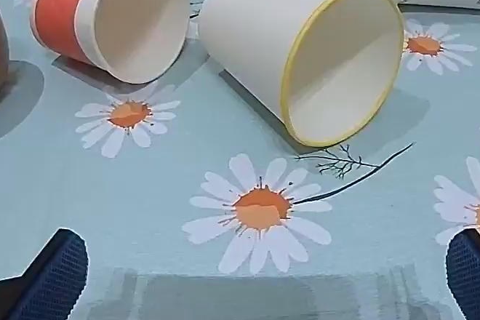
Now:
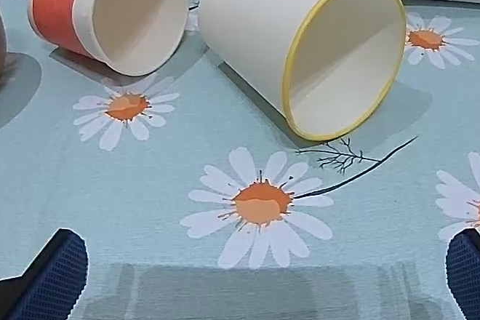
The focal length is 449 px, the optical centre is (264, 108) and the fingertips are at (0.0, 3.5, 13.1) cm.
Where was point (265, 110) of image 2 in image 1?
[265, 117]
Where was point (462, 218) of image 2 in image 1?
[460, 222]
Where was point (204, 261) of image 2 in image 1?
[206, 266]
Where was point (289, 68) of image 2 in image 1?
[288, 76]
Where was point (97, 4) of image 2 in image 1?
[99, 13]
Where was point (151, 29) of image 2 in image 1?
[152, 37]
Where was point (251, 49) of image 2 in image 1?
[250, 56]
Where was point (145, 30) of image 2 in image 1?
[147, 39]
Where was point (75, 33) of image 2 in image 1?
[77, 42]
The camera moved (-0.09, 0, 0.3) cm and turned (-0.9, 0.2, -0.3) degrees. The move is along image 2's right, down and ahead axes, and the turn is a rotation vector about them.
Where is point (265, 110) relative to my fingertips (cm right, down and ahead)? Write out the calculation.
Match in image 1: (265, 117)
Lens distortion: small
Corrected for the turn = (265, 117) rotated by (0.9, -0.2, 0.3) degrees = (263, 110)
Parallax in x = 263 - 265 = -2 px, too small to triangulate
Depth ≈ 22.7 cm
Right of the camera = (x - centre x) · depth / focal length = (265 - 264) · 22.7 / 449 = 0.1 cm
Down from the camera = (y - centre y) · depth / focal length = (110 - 108) · 22.7 / 449 = 0.1 cm
From the fingertips = (right, down, depth) - fingertips = (0.1, 0.1, 22.7) - (0.0, 3.5, 13.1) = (0.1, -3.4, 9.6) cm
Between the fingers? no
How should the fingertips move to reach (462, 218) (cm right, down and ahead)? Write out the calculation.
Match in image 1: (460, 222)
Lens distortion: too large to triangulate
Depth ≈ 16.8 cm
Right of the camera ≈ 8.1 cm
Down from the camera ≈ 4.5 cm
From the fingertips = (right, down, depth) - fingertips = (8.1, 4.5, 16.8) - (0.0, 3.5, 13.1) = (8.1, 1.0, 3.7) cm
Between the fingers? no
